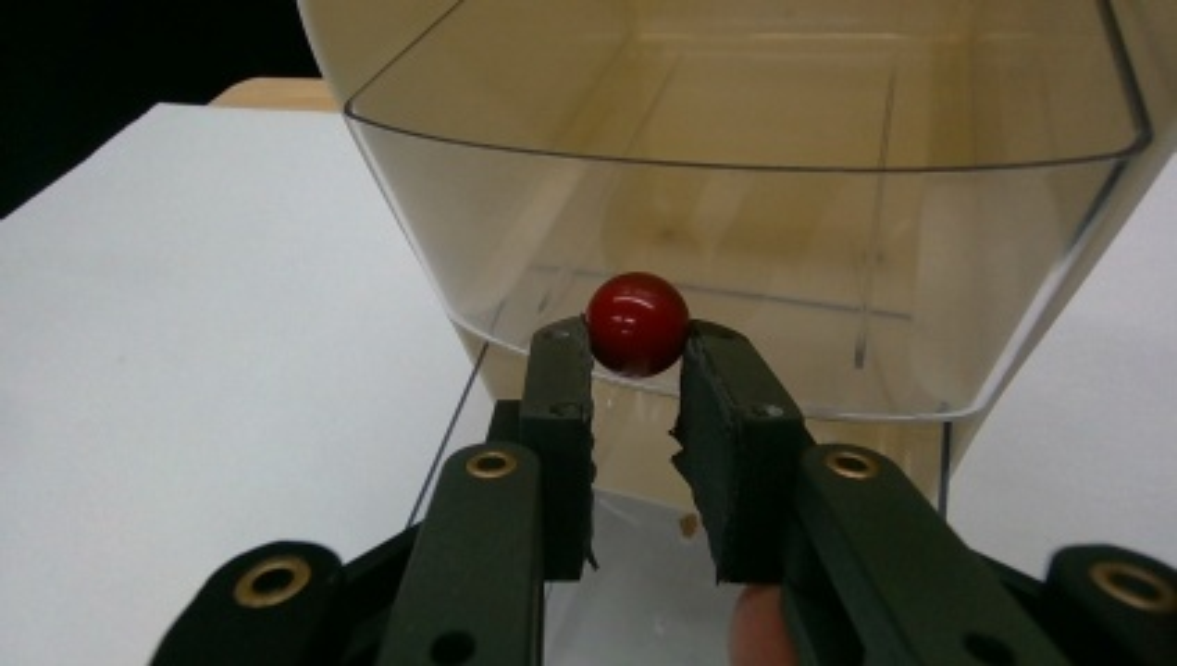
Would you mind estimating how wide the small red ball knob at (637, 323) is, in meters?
0.018m
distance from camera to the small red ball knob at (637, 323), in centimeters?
9.9cm
